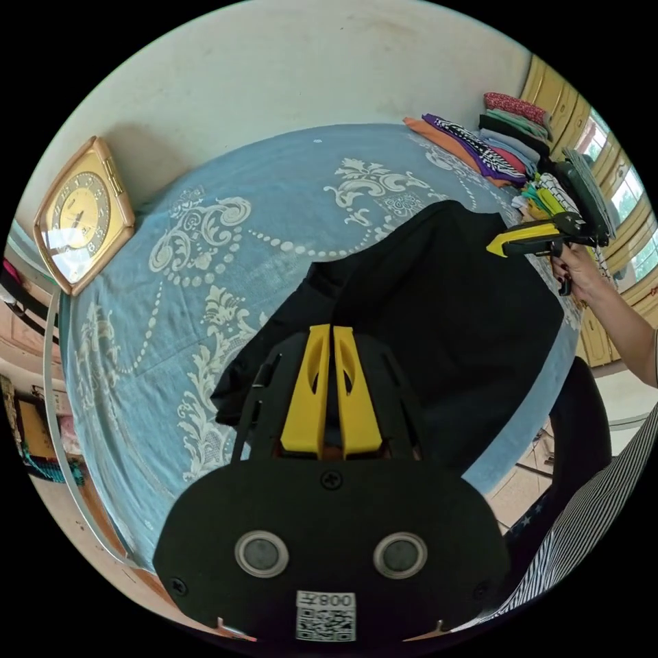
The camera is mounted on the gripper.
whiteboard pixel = No whiteboard in this image.
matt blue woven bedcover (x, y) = 205,227
